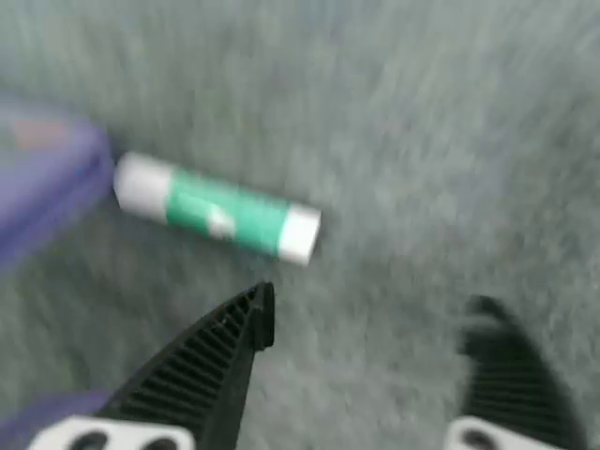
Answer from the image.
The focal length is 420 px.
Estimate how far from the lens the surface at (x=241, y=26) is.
About 19.9 cm
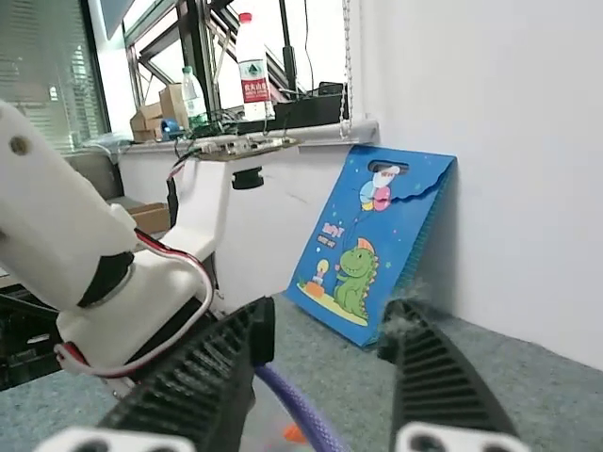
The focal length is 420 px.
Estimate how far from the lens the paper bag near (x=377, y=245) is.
About 56.2 cm
